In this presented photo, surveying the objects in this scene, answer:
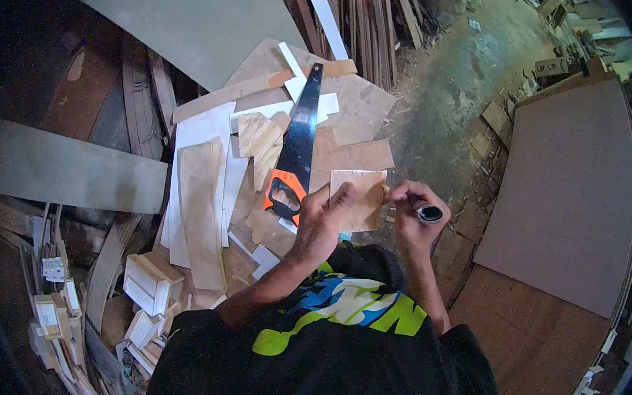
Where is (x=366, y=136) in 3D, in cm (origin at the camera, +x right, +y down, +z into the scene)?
(15.0, -18.5, 65.8)

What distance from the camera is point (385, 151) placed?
634 mm

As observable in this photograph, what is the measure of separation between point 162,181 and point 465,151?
176.0cm

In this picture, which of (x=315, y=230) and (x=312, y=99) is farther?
(x=312, y=99)

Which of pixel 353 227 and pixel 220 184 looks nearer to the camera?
pixel 353 227

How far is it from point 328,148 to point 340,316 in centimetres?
48.2

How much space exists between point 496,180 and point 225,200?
5.557 ft

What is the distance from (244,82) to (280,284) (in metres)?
0.652

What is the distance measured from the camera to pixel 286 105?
0.663m

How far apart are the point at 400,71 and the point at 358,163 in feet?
3.859

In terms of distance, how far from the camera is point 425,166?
135.9cm

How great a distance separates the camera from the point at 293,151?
653 millimetres

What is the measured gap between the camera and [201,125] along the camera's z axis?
666 mm

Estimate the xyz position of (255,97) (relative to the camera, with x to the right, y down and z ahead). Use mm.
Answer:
(-197, -323, 665)

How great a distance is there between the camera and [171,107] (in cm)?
65.8

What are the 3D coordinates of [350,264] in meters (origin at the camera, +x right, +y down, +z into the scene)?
(0.066, 0.131, 0.426)

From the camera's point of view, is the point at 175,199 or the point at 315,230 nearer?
the point at 315,230

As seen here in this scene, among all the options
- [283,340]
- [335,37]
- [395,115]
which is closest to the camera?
[283,340]

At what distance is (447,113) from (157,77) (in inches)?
66.13

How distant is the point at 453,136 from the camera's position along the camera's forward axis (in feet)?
4.369

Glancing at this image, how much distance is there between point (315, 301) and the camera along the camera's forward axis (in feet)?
1.030

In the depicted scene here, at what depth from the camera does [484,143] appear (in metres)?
1.293

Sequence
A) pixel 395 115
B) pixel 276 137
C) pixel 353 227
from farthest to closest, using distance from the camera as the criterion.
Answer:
pixel 395 115 → pixel 276 137 → pixel 353 227
